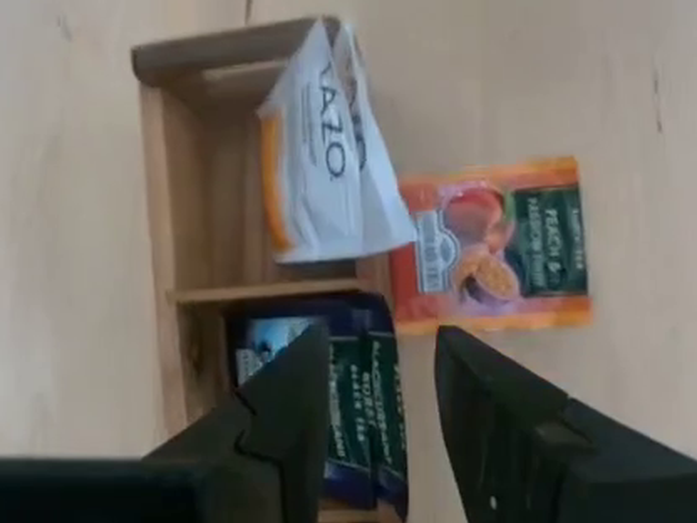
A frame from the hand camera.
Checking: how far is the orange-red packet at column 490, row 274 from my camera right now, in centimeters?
21.5 cm.

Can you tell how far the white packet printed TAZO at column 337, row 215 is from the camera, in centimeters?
16.0 cm.

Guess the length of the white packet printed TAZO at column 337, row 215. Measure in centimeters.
6.4 cm.

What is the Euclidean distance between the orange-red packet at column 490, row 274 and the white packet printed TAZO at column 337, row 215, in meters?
0.084 m.

